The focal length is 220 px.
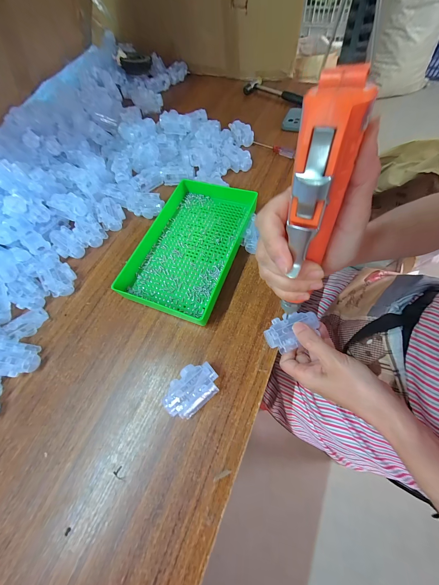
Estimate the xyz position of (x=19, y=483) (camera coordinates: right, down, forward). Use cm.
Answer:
(-23.3, 22.1, 25.0)

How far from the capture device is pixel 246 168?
43.7 cm

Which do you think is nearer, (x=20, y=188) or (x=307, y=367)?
(x=307, y=367)

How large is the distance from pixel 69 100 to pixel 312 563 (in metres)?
1.453

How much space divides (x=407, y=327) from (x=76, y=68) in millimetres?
947

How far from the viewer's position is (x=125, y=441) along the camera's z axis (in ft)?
0.854

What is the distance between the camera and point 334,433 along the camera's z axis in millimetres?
322

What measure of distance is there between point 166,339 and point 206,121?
1.623 ft

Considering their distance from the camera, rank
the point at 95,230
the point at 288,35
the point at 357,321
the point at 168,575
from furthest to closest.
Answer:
the point at 288,35, the point at 95,230, the point at 357,321, the point at 168,575

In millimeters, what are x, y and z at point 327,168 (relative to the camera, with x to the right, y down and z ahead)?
(56, -64, 112)

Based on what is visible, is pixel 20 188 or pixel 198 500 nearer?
pixel 198 500

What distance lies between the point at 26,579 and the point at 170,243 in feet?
1.361

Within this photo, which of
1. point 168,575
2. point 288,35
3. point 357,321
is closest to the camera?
point 168,575

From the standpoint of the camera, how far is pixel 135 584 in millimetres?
205

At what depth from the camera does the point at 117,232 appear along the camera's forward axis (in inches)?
16.09

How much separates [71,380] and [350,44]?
15.89 inches

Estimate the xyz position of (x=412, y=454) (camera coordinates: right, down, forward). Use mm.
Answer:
(172, 144, 192)

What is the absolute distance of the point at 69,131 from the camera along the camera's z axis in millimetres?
474

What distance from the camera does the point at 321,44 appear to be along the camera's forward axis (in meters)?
0.600

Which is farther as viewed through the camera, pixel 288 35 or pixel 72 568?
pixel 288 35

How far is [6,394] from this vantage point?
11.68 inches

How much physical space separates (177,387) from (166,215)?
0.290 m

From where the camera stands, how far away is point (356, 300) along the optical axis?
374 mm
